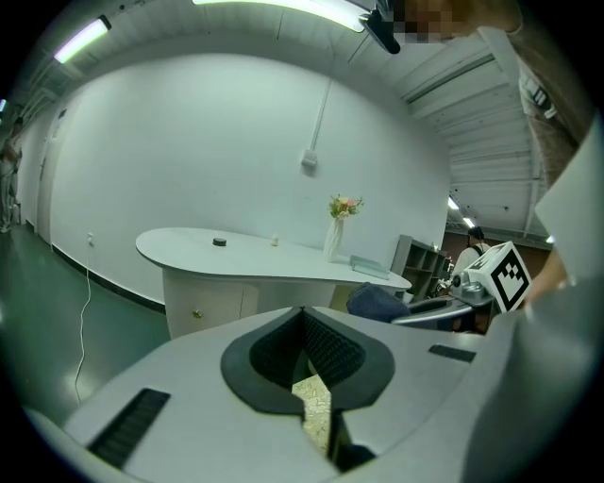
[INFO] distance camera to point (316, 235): 38.3in
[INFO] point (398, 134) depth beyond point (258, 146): 11.1in
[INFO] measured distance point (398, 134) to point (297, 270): 63.1in
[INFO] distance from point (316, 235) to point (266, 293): 21.0in
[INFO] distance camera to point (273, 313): 3.9in
